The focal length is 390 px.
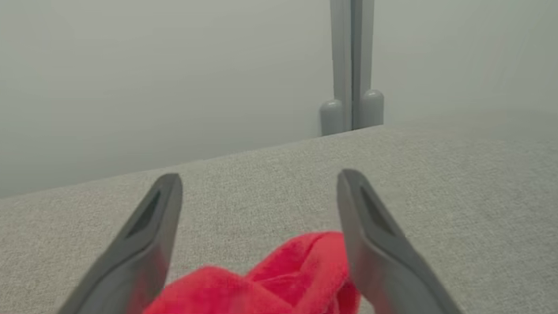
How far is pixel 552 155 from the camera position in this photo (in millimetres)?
280

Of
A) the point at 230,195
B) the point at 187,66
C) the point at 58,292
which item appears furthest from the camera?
the point at 187,66

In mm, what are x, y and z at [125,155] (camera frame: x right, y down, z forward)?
(-249, -2, 613)

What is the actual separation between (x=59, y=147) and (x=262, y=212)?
46.4cm

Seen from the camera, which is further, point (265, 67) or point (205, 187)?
point (265, 67)

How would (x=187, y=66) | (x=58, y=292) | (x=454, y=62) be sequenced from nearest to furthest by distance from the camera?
(x=58, y=292) < (x=187, y=66) < (x=454, y=62)

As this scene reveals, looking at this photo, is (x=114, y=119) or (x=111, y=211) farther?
(x=114, y=119)

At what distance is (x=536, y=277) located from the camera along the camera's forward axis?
0.674 feet

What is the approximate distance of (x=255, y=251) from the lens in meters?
0.24

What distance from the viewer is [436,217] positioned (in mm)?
244

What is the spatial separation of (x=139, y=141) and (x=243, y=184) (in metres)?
0.37

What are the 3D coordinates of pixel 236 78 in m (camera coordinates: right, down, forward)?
(-0.065, -0.117, 0.579)

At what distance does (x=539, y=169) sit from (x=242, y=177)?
0.672ft

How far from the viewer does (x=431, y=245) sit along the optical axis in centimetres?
22.7

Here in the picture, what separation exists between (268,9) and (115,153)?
326mm

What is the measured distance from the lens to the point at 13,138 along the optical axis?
0.56 m

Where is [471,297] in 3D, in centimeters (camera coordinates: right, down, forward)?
(9.5, 7.0, 20.0)

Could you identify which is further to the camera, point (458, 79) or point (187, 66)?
point (458, 79)

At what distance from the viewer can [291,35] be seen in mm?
554

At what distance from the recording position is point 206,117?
60.6 cm

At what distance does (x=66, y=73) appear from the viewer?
521mm

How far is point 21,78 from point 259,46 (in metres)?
0.33

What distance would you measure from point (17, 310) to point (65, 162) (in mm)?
430
